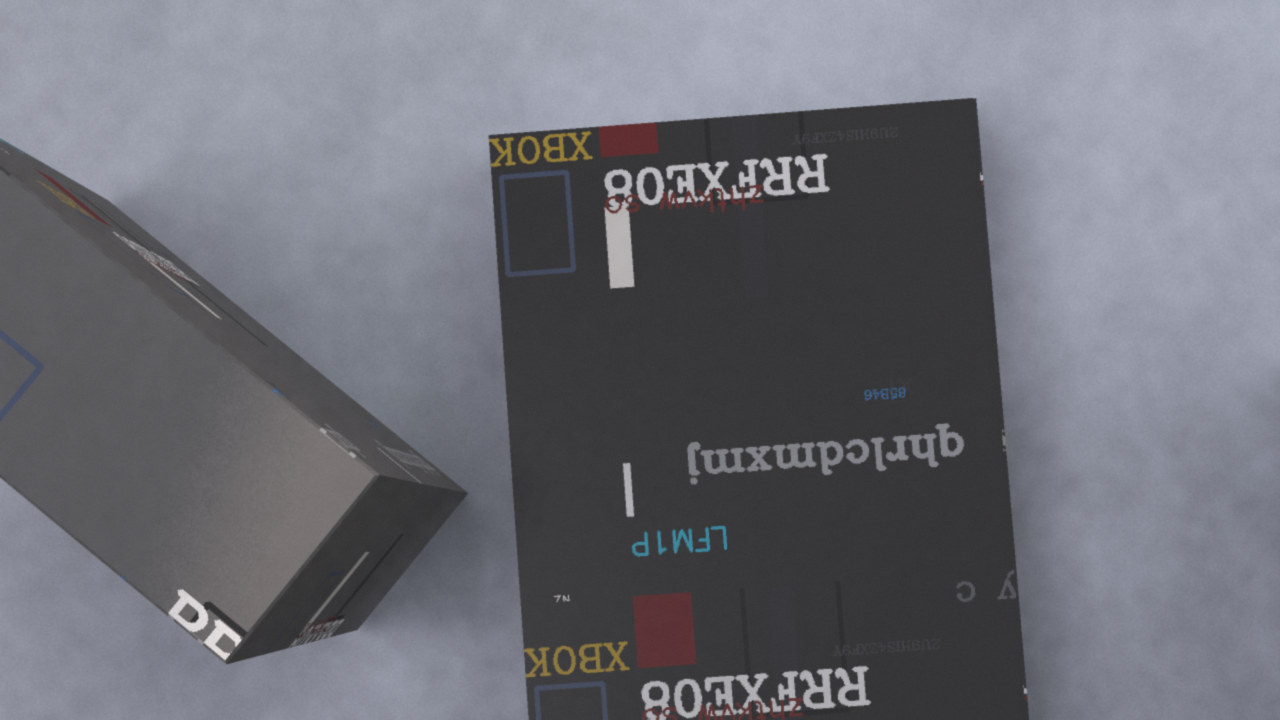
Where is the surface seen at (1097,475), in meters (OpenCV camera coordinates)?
(0.151, 0.038, 0.769)

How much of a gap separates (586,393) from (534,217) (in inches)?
2.32

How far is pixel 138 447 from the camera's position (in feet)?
1.839

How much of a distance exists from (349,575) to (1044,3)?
1.021 ft

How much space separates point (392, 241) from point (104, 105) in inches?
4.26

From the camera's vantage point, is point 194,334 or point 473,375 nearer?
point 194,334

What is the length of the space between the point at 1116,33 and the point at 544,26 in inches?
7.54

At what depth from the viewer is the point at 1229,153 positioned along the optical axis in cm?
77.6

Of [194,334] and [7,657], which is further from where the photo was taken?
[7,657]

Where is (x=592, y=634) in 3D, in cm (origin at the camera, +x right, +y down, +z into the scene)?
(-1.5, 8.7, 73.6)

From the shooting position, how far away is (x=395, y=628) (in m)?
0.771

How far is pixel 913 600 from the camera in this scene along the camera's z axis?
2.410 feet

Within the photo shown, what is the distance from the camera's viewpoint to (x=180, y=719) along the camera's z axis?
0.771 metres

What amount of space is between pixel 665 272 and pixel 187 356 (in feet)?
0.717

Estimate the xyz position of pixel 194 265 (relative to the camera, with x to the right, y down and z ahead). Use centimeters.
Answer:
(-14.9, -3.2, 78.2)

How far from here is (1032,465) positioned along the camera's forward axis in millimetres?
770

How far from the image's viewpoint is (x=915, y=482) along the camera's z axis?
0.737m

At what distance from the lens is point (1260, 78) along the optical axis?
778 millimetres

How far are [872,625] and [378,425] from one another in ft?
0.555

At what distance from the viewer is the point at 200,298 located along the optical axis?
0.669 m
